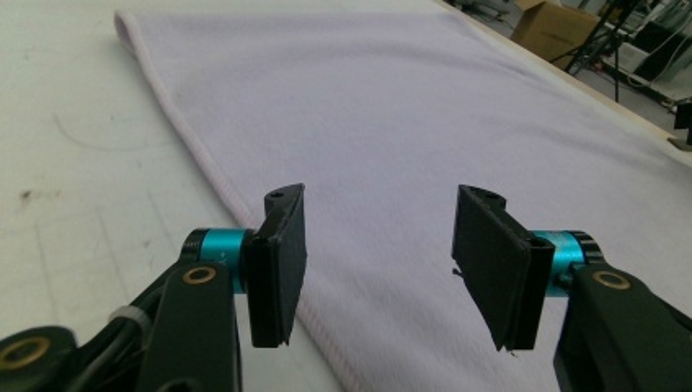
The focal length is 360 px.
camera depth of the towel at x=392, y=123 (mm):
248
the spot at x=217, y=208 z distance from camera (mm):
160
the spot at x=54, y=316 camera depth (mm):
114
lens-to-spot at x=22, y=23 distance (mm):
220
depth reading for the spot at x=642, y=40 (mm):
2575
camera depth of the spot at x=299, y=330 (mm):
131
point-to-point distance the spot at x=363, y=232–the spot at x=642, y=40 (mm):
3431
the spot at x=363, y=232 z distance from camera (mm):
171
